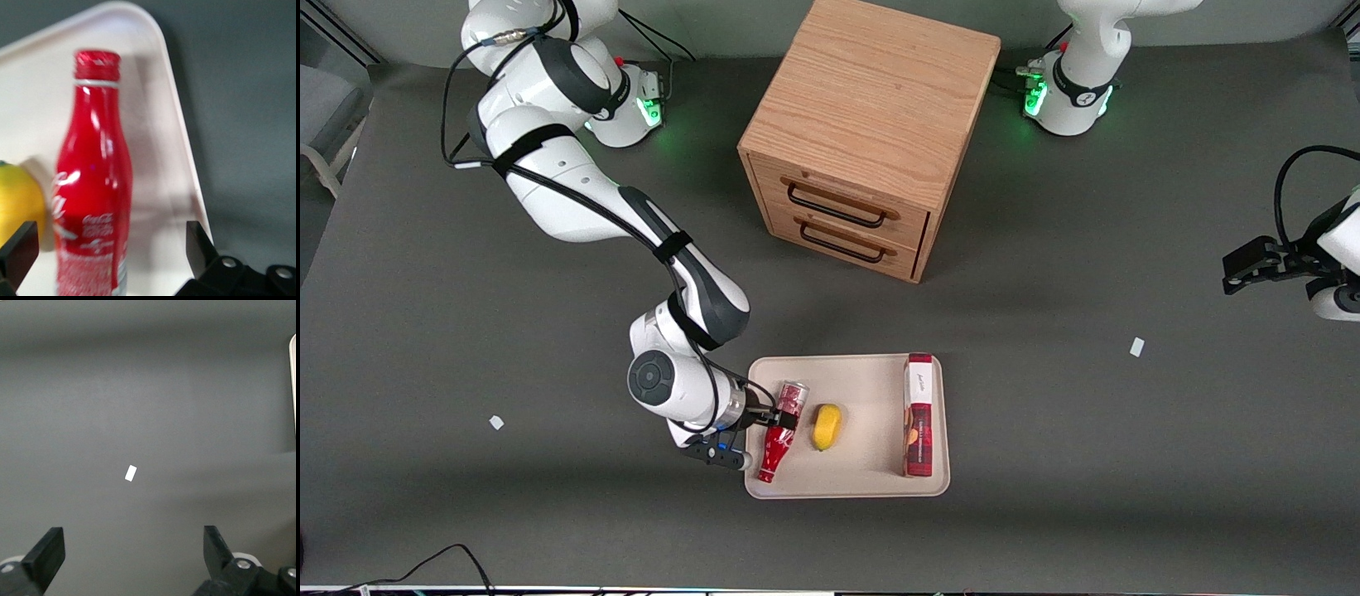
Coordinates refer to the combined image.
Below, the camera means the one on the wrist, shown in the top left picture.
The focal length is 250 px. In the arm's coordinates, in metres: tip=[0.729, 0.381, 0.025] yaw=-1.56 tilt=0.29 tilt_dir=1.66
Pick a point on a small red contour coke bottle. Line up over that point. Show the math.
Small red contour coke bottle: at (92, 198)
Spot straight below the gripper: (109, 226)
Offset right in the image: about -0.006 m
Offset up in the image: about 0.021 m
Image right, in the arm's axes = (cos(yaw), sin(yaw)) = (cos(-1.56), sin(-1.56)) = (0.011, -1.000)
Image up, in the arm's axes = (-sin(yaw), cos(yaw)) = (1.000, 0.011)
Move = offset right * image right + offset up * image up = -0.006 * (0.011, -1.000) + 0.021 * (1.000, 0.011) = (0.021, 0.006) m
Target = tip + move = (0.729, 0.381) + (0.021, 0.006) = (0.750, 0.387) m
Length of the move = sqrt(0.021^2 + 0.006^2) = 0.022 m
Lined up already (within 0.02 m)? 0.022 >= 0.02, so no
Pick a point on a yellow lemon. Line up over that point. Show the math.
Yellow lemon: at (4, 206)
Spot straight below the gripper: (109, 226)
Offset right in the image: about -0.074 m
Offset up in the image: about 0.008 m
Image right, in the arm's axes = (cos(yaw), sin(yaw)) = (cos(-1.56), sin(-1.56)) = (0.011, -1.000)
Image up, in the arm's axes = (-sin(yaw), cos(yaw)) = (1.000, 0.011)
Move = offset right * image right + offset up * image up = -0.074 * (0.011, -1.000) + 0.008 * (1.000, 0.011) = (0.007, 0.074) m
Target = tip + move = (0.729, 0.381) + (0.007, 0.074) = (0.736, 0.455) m
Length of the move = sqrt(0.007^2 + 0.074^2) = 0.074 m
Lined up already (within 0.02 m)? 0.074 >= 0.02, so no
